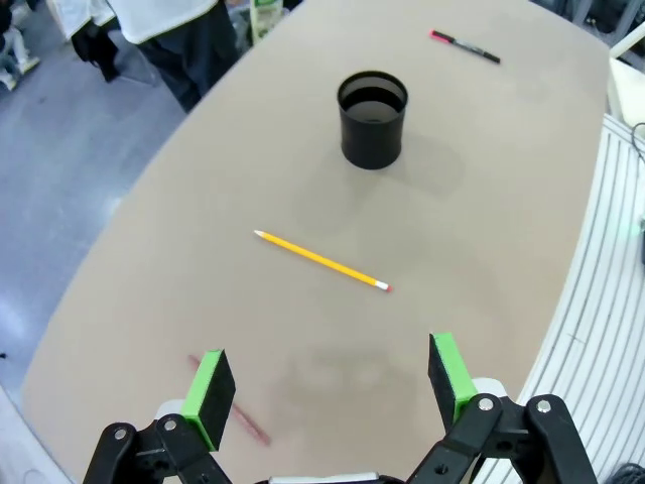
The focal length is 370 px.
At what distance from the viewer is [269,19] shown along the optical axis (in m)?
1.597

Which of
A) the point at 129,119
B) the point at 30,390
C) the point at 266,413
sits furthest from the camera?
the point at 129,119

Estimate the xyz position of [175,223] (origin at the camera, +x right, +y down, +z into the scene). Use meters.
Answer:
(-0.208, -0.039, 0.480)

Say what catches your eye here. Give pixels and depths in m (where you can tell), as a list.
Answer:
- pinkish-red pen (243, 419): 0.388 m
- yellow pencil (323, 260): 0.440 m
- black pen holder (372, 120)

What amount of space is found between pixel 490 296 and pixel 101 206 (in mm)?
1842

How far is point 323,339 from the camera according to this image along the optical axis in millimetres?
415

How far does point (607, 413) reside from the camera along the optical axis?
0.448 m

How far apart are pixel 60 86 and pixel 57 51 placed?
65.4cm

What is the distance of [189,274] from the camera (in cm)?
45.5

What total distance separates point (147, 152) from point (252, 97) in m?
1.429

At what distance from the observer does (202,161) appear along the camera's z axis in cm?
50.6

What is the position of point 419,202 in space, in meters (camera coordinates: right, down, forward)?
(0.120, -0.063, 0.456)

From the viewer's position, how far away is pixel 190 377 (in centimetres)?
41.3

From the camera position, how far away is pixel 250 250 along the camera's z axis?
457 millimetres

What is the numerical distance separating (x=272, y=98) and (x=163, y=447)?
1.745 ft

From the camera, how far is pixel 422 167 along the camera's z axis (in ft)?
1.543

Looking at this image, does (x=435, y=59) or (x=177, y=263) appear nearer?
(x=177, y=263)

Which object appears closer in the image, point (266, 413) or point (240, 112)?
point (266, 413)
